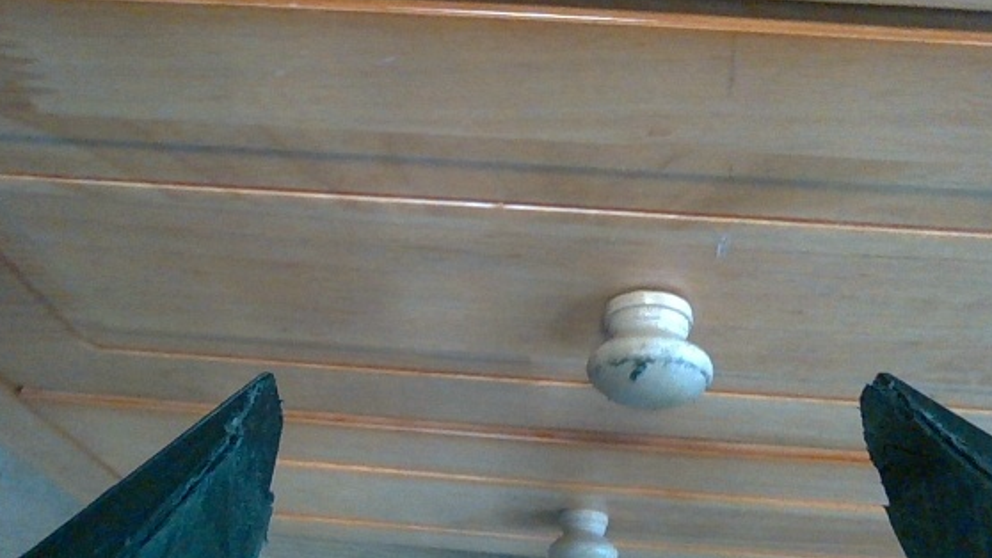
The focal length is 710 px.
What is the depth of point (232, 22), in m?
0.102
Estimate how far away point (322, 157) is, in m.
0.122
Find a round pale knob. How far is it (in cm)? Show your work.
Location: (580, 553)
Edges: (553, 542), (610, 542)
Size in pixels = 610 - 553 = 57 px
Physical size ≈ 2.1 cm
Depth = focal length * physical size / size in pixels = 710 * 2.1 / 57 = 26.2 cm
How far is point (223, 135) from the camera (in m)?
0.119
